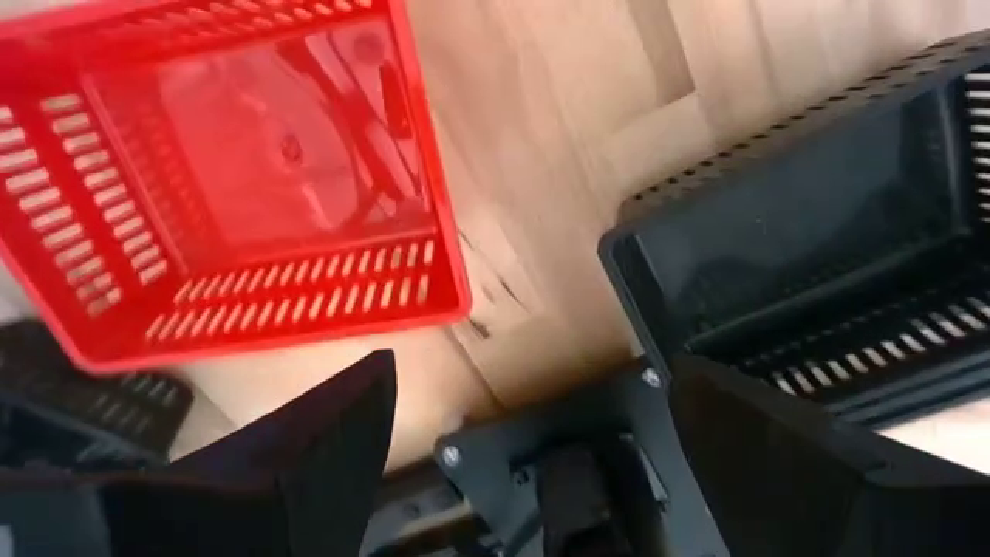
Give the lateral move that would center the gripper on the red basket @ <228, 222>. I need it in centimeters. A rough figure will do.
13 centimeters left

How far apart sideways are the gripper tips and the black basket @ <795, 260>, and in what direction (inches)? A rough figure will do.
5 inches right

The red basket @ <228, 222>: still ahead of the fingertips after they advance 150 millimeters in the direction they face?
No

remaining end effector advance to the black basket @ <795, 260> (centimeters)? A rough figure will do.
11 centimeters

